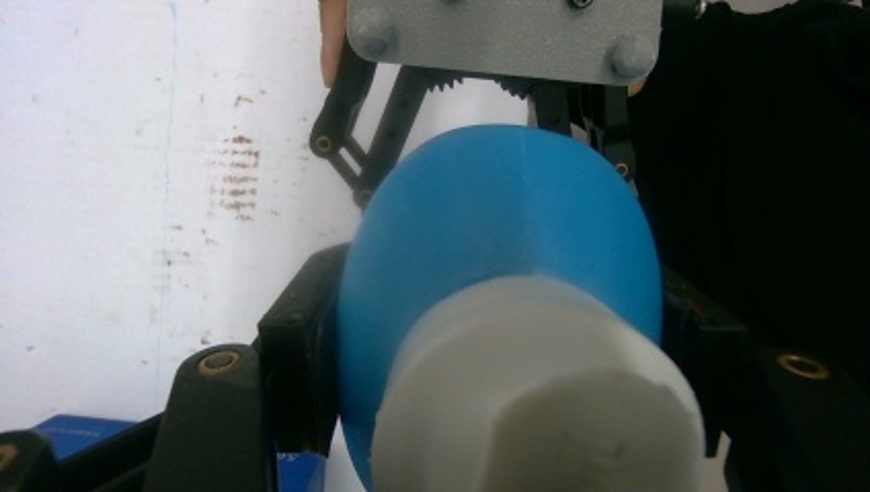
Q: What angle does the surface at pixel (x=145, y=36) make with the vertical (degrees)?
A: 90°
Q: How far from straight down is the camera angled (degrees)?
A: 6°
